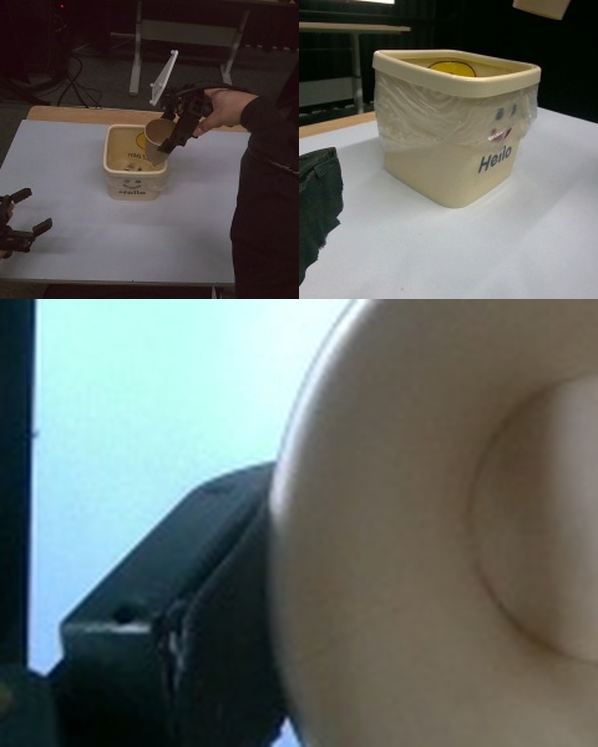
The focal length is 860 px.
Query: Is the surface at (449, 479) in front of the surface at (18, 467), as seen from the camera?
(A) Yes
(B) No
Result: (A)
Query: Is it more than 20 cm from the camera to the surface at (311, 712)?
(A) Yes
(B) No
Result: (B)
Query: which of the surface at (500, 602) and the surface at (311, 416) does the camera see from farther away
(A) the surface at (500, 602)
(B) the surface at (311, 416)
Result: (A)
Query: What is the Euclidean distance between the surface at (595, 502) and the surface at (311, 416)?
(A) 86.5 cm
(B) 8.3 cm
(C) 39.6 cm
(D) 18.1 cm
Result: (B)
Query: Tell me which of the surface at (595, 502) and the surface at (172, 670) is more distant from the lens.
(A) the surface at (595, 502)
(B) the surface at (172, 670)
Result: (A)
